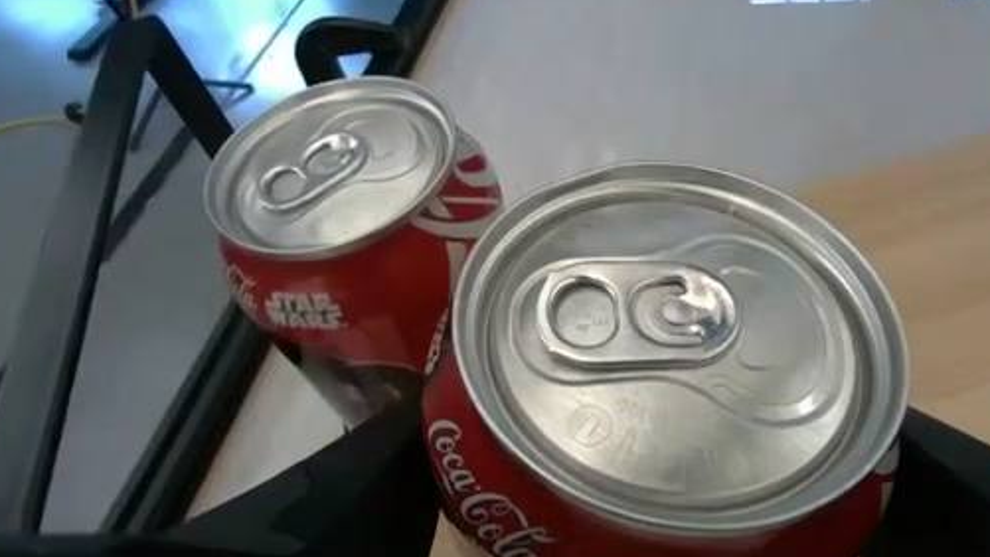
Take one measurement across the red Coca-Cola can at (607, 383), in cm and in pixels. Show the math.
Real span ≈ 5.6 cm
Edge pixels: (451, 335), (893, 473)
Span in the image = √((893 − 451)² + (473 − 335)²) = 463 px
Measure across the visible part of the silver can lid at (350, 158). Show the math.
Real span ≈ 5.3 cm
Edge pixels: (216, 226), (446, 111)
Span in the image = √((446 − 216)² + (226 − 111)²) = 257 px
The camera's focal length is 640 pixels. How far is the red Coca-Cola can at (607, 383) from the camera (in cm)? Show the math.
Depth = focal length × real span ÷ span in the image = 640 × 5.6 ÷ 463 = 7.7 cm
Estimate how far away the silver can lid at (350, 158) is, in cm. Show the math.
Depth = focal length × real span ÷ span in the image = 640 × 5.3 ÷ 257 = 13.2 cm
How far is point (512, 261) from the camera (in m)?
0.087
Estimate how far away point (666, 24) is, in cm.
43.8
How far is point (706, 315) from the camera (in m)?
0.081
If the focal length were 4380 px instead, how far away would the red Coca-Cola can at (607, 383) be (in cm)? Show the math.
Depth = focal length × real span ÷ span in the image = 4380 × 5.6 ÷ 463 = 53.0 cm
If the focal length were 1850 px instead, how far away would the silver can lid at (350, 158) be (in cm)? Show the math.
Depth = focal length × real span ÷ span in the image = 1850 × 5.3 ÷ 257 = 38.2 cm
